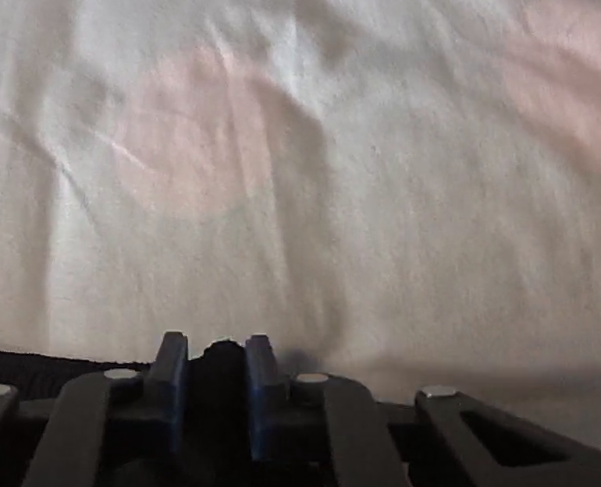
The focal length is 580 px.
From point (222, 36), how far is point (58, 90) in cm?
7.7

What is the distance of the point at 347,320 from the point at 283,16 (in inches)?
4.66

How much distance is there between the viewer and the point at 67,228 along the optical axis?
0.215 m

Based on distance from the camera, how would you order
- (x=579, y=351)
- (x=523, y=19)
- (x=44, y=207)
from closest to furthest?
(x=579, y=351)
(x=523, y=19)
(x=44, y=207)

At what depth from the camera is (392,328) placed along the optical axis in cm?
18.0

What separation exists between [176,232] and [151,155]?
0.109 feet

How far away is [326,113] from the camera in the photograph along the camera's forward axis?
20.2cm

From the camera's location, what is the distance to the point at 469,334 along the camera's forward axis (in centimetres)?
17.4

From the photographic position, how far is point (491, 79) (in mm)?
191

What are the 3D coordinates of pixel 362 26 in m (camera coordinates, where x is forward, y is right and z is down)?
(0.207, 0.025, -0.080)

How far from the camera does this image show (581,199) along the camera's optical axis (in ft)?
0.575

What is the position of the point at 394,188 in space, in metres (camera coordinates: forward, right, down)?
(0.190, 0.031, -0.018)

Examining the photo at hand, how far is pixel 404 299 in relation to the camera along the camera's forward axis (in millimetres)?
181

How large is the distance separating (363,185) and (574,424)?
10.4 centimetres

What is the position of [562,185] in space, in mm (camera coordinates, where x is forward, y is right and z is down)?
(177, 86, -18)

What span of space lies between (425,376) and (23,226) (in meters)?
0.165

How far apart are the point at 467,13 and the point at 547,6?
0.105ft

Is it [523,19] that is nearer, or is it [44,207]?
[523,19]

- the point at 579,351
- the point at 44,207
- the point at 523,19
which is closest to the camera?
the point at 579,351

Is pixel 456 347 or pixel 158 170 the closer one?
pixel 456 347

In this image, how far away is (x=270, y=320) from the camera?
189mm

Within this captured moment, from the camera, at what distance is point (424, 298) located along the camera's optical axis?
0.591 ft

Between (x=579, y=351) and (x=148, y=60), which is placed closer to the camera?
(x=579, y=351)
